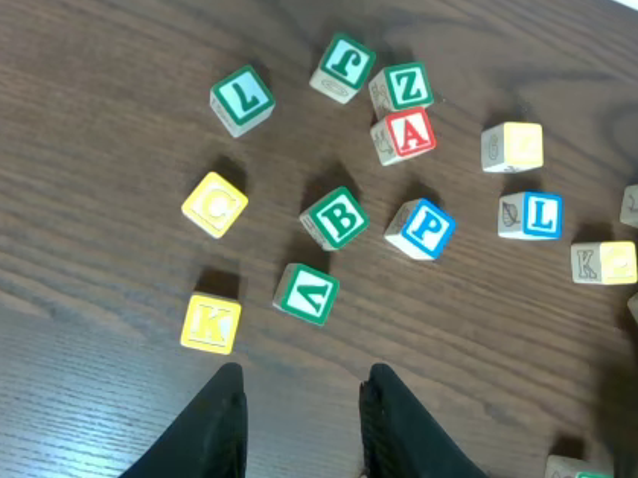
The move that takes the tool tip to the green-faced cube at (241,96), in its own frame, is 3.7 cm to the left, 0.4 cm up and 23.6 cm forward.
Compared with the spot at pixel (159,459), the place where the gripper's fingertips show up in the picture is higher.
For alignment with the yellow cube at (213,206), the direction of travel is left.
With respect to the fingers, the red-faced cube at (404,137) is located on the right.
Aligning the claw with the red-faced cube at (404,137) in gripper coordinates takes 6.8 cm to the right and 2.4 cm down.
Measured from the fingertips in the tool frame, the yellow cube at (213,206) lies 5.2 cm to the left, 5.3 cm down and 19.8 cm forward.
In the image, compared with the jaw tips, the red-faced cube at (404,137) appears higher.
